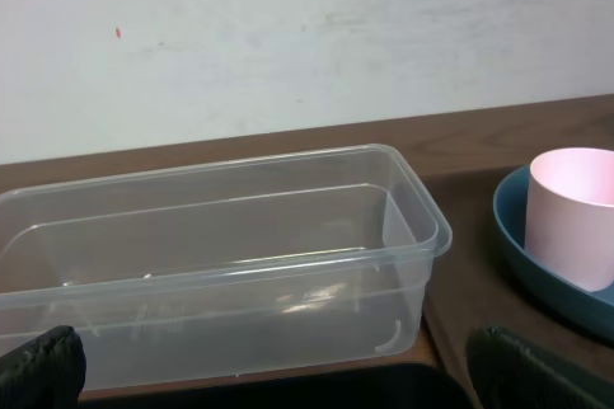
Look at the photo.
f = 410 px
How deep is the pink cup relative to the fingertips, in the gripper's pointing direction?
A: 0.089 metres B: 0.391 metres C: 0.820 metres D: 0.187 metres
-> D: 0.187 metres
What left-right shift would put the TCP in line with the pink cup?
A: 0.229 metres left B: 0.229 metres right
-> B: 0.229 metres right
